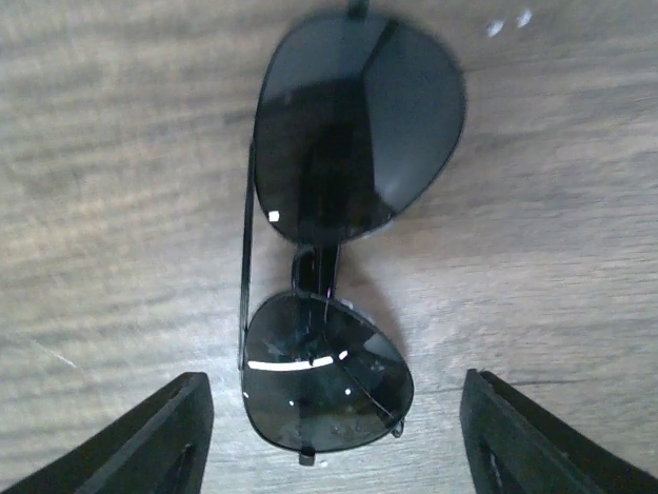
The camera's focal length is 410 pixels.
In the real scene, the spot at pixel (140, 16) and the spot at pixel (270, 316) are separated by 9.6 centimeters, point to point.
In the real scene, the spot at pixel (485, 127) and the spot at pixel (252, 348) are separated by 9.7 centimeters, point to point.
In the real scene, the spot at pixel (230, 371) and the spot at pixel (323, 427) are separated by 4.0 centimeters, point to point.
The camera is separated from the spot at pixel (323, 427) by 13.1 centimeters.
